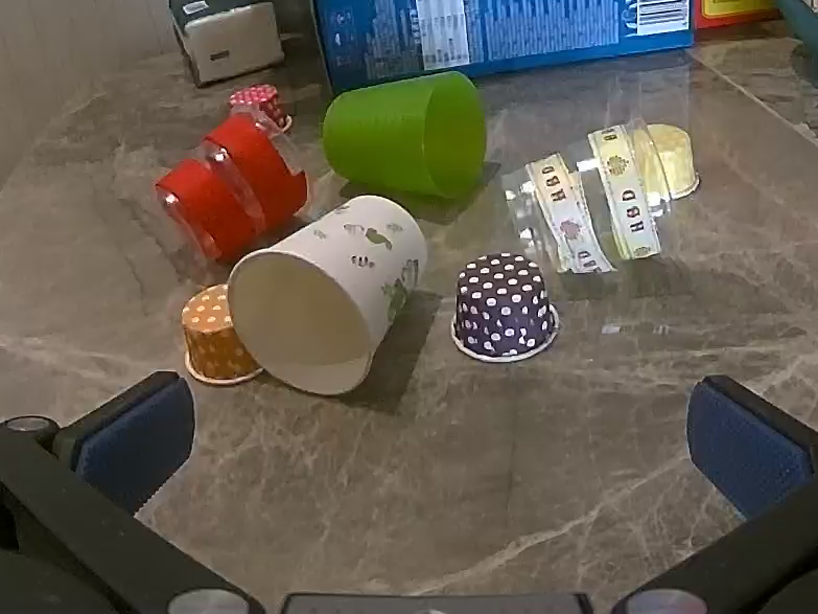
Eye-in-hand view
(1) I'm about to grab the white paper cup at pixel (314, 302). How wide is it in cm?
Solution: Close to 6.1 cm.
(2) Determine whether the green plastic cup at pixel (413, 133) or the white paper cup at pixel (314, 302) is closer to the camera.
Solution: The closer one is the white paper cup.
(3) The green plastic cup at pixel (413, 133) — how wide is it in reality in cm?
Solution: About 6.4 cm across.
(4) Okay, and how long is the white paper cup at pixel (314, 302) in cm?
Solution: I'd say 9.3 cm.
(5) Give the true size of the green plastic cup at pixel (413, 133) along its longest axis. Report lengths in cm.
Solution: Estimated 9.8 cm.
